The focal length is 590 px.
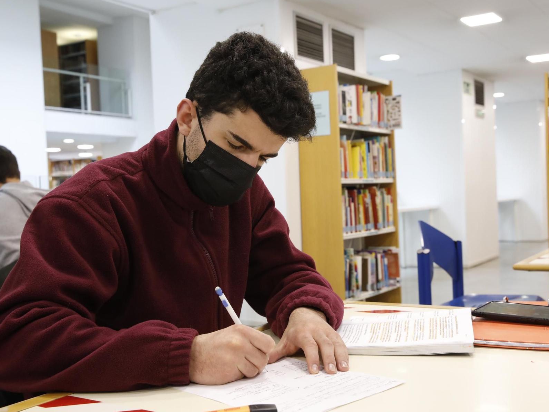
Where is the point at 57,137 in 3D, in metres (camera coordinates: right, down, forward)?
(-3.14, -0.99, 8.61)

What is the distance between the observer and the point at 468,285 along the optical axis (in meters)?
6.50

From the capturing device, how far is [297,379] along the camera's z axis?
990 millimetres

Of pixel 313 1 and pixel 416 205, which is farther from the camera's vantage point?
pixel 416 205

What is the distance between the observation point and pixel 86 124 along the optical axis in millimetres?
8322

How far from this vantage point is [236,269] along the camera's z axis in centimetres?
144

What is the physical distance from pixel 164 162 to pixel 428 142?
762 cm

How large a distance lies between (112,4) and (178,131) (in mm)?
7468

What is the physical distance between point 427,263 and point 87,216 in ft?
7.42

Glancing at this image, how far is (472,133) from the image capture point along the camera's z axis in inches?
328

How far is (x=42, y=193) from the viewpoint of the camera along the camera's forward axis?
10.7 feet

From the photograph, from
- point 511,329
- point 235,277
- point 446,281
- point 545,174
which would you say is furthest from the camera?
point 545,174

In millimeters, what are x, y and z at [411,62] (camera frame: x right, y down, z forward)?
(1829, -1920, 7778)

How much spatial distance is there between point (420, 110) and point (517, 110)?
3.96 m

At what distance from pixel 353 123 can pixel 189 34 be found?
5.89ft

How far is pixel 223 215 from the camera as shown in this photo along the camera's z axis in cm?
139

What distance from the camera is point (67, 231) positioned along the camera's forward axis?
107cm

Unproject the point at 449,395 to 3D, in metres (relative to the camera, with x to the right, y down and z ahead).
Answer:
(0.26, 0.29, 0.87)

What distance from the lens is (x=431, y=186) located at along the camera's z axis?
27.7ft

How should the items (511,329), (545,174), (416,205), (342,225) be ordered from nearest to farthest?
(511,329) → (342,225) → (416,205) → (545,174)

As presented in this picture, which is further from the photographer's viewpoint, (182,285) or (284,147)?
(284,147)

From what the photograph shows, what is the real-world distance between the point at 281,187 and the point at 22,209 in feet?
7.08
